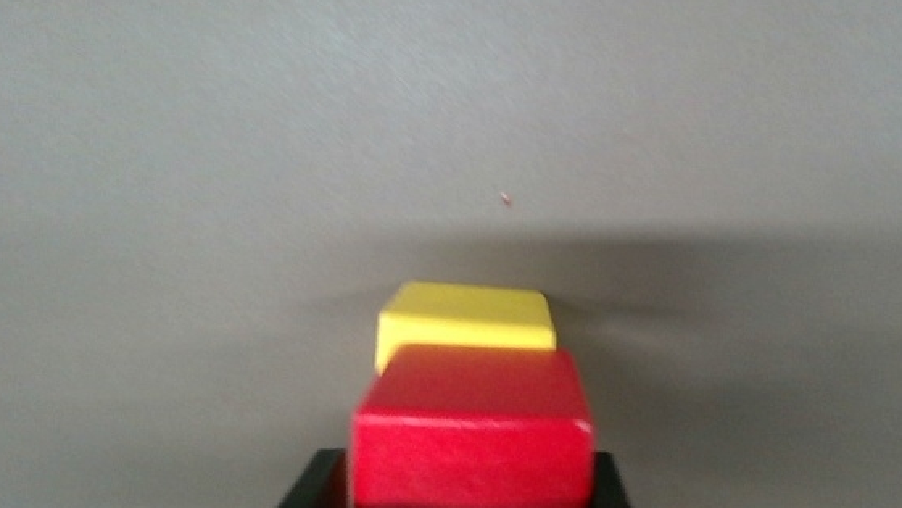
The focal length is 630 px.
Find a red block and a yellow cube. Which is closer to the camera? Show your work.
Red block: at (474, 474), depth ≈ 12.9 cm
Yellow cube: at (466, 318), depth ≈ 17.5 cm
Depths: 12.9 < 17.5
Answer: red block
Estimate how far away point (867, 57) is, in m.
0.202
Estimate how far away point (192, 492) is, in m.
0.228
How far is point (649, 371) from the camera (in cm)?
22.0
